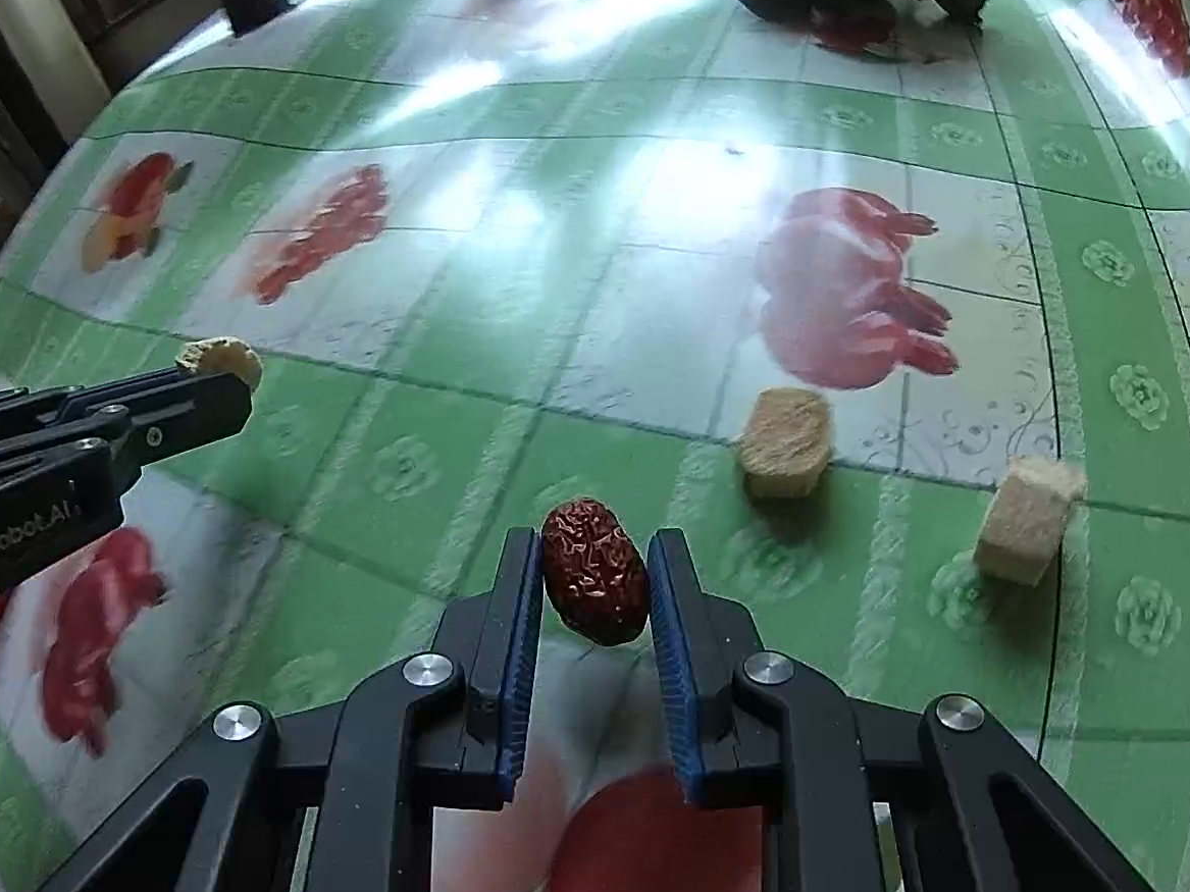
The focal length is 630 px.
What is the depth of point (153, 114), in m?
0.349
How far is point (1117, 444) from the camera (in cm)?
12.7
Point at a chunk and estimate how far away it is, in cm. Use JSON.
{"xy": [221, 358], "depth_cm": 16.8}
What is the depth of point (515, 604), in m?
0.095
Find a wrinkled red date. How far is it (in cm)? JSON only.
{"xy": [593, 570], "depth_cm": 11.3}
